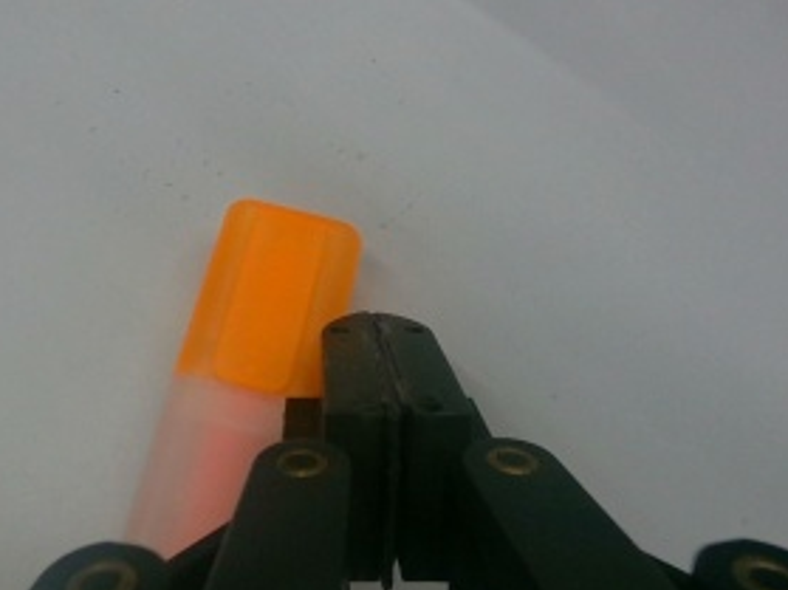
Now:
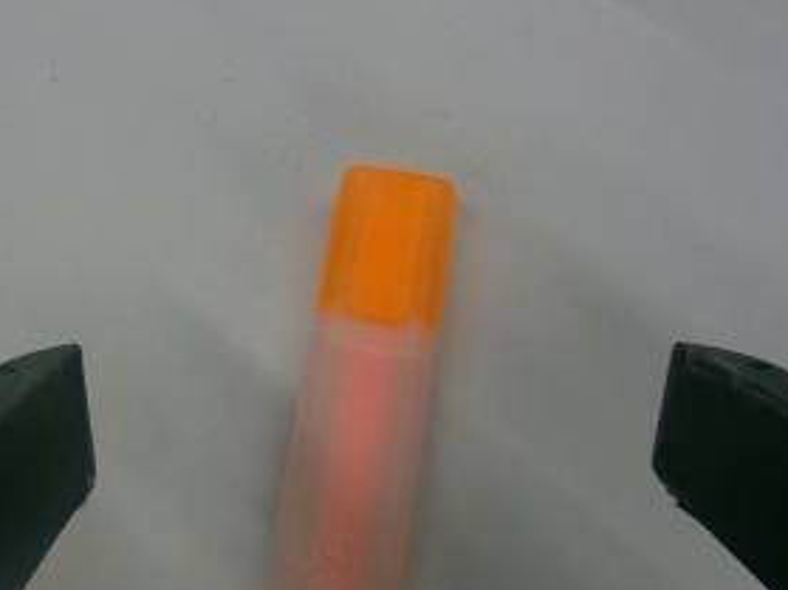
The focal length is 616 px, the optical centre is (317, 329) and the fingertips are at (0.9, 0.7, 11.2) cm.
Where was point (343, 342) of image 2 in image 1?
[203, 413]
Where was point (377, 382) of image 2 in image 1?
[237, 467]
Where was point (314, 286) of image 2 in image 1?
[180, 339]
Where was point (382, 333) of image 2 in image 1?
[252, 404]
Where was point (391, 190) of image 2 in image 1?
[282, 231]
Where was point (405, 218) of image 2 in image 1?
[295, 266]
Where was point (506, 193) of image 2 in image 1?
[421, 250]
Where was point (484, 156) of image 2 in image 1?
[399, 206]
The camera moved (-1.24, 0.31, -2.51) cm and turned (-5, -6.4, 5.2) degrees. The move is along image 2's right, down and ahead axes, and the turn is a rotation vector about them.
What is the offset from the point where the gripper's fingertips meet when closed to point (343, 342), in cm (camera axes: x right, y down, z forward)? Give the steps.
Match in image 1: (203, 413)
Lens distortion: small
With the camera's turn undone = (203, 413) rotated by (5, 6.4, -5.2) degrees = (279, 365)
Shift in x = 279 - 343 = -64 px
Pixels from centre = 279 - 317 = -38 px
Depth = (focal length * move right - pixels from centre * move ahead) / shift = (616 * (-1.24) - (-38) * (-2.51)) / (-64) = (-763.84 - 95.38) / (-64) = -859.22 / (-64) = 13.4 cm
Right of the camera = (x - centre x) * depth / focal length = (343 - 317) * 13.4 / 616 = 0.6 cm
Down from the camera = (y - centre y) * depth / focal length = (342 - 329) * 13.4 / 616 = 0.3 cm
From the fingertips = (right, down, depth) - fingertips = (0.6, 0.3, 13.4) - (0.9, 0.7, 11.2) = (-0.3, -0.4, 2.2) cm
Would closing now pinch that exact spot? no
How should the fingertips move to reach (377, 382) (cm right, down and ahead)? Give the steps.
Match in image 1: (237, 467)
Lens distortion: small
With the camera's turn undone = (237, 467) rotated by (5, 6.4, -5.2) degrees = (317, 414)
Shift in x = 317 - 377 = -60 px
Pixels from centre = 317 - 317 = 0 px
Depth = (focal length * move right - pixels from centre * move ahead) / shift = (616 * (-1.24) - 0 * (-2.51)) / (-60) = (-763.84 - 0) / (-60) = -763.84 / (-60) = 12.7 cm
Right of the camera = (x - centre x) * depth / focal length = (377 - 317) * 12.7 / 616 = 1.2 cm
Down from the camera = (y - centre y) * depth / focal length = (382 - 329) * 12.7 / 616 = 1.1 cm
From the fingertips = (right, down, depth) - fingertips = (1.2, 1.1, 12.7) - (0.9, 0.7, 11.2) = (0.3, 0.4, 1.5) cm
Would closing now pinch that exact spot? maybe
